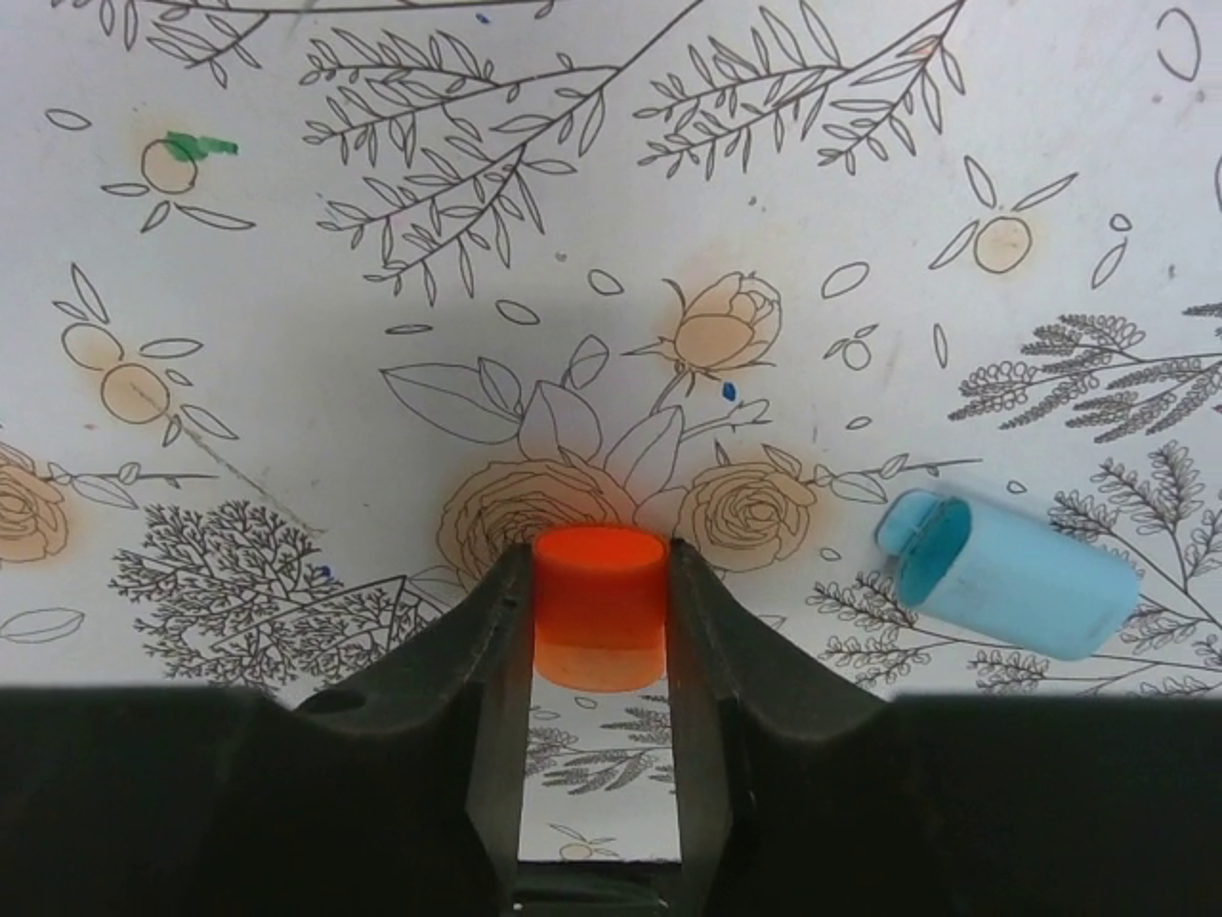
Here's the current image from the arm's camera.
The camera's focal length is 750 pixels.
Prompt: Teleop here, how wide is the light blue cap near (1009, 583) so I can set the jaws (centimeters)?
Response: 2.3cm

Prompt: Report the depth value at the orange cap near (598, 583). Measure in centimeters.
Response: 13.8cm

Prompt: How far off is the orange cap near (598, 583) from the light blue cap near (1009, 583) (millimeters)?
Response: 73mm

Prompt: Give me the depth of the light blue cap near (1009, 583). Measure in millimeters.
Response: 132mm

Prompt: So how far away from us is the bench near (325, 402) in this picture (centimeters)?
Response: 13.4cm

